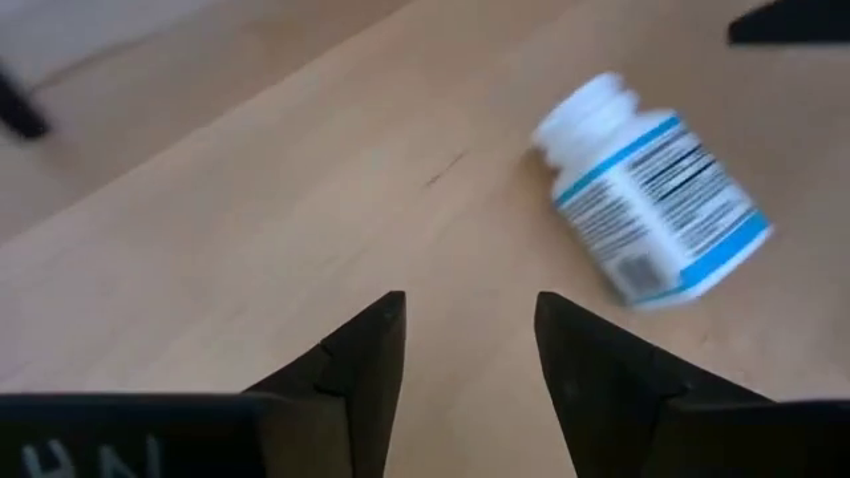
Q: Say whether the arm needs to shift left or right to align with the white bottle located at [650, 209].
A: Right
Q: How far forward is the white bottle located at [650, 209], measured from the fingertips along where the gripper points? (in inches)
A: 1.7 in
